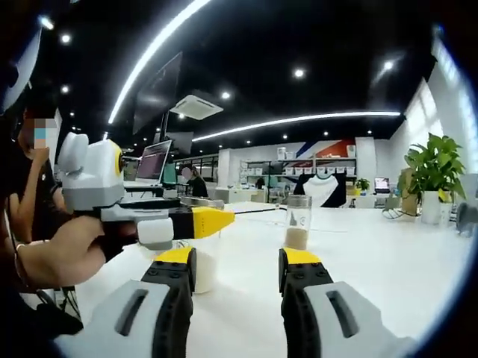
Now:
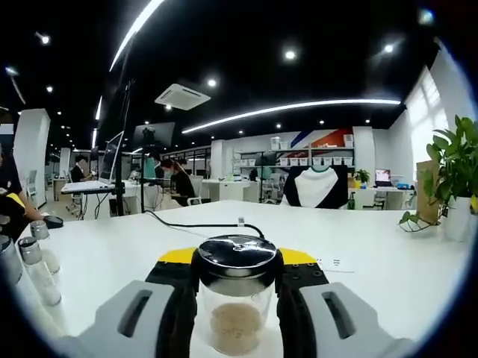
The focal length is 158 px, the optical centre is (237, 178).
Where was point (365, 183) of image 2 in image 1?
[365, 190]
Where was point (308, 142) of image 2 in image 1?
[313, 153]
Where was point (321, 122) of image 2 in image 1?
[325, 133]
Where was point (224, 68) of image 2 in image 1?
[237, 83]
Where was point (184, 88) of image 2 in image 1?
[199, 99]
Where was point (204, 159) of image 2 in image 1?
[211, 167]
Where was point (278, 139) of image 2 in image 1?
[284, 149]
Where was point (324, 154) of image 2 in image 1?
[328, 164]
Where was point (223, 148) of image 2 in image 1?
[231, 156]
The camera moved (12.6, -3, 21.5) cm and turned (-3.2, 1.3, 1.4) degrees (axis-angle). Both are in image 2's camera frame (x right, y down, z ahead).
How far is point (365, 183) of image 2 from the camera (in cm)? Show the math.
Same point in image 1: (365, 190)
Lens distortion: too large to triangulate
Estimated depth ≈ 213.0 cm
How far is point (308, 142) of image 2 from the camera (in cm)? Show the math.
Same point in image 1: (313, 153)
Lens distortion: too large to triangulate
Estimated depth ≈ 470.8 cm
